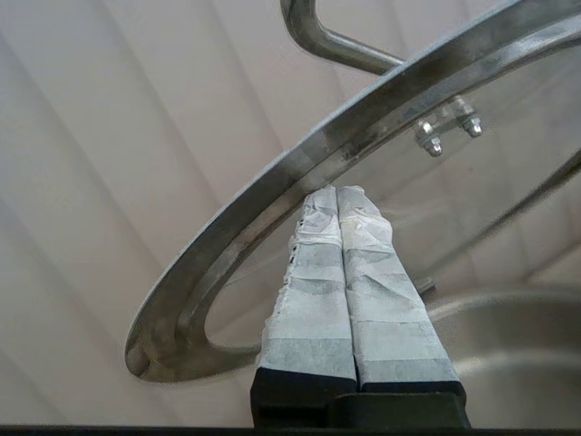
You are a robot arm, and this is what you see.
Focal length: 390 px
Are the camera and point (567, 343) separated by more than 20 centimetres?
yes

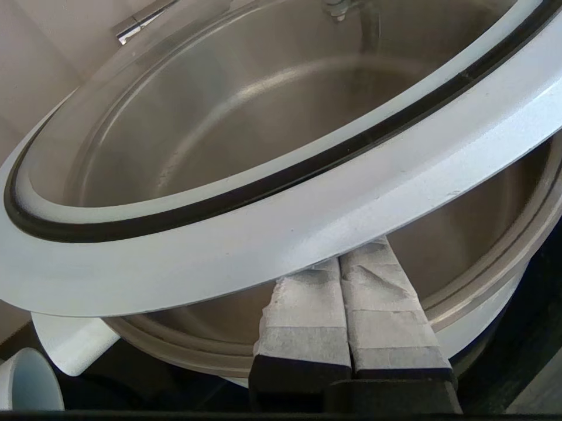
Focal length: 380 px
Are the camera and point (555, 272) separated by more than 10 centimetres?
yes

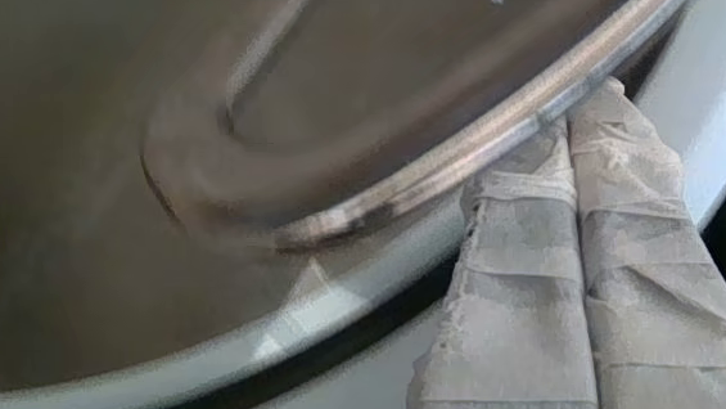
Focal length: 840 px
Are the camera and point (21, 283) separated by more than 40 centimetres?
no

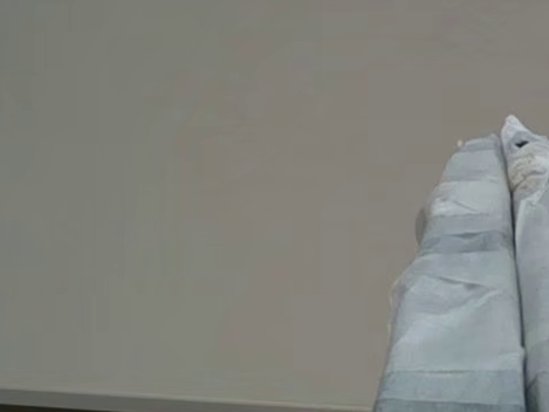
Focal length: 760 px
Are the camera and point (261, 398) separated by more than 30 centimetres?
no

